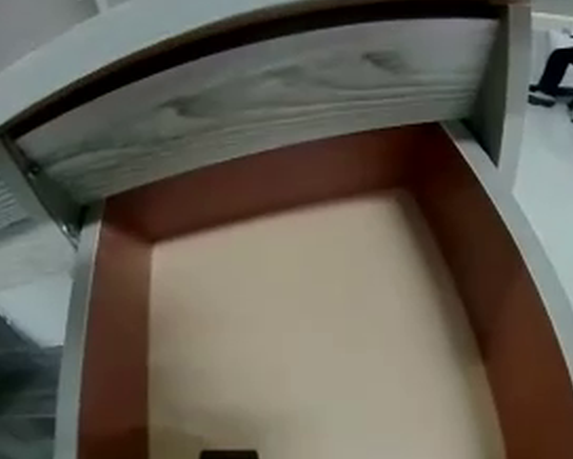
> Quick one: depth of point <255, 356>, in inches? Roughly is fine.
6in.
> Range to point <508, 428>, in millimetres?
108mm.
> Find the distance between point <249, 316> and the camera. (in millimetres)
164mm.
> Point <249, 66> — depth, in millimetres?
117mm.
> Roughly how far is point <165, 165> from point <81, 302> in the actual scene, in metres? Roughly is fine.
0.08m.
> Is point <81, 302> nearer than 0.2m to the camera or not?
Yep.
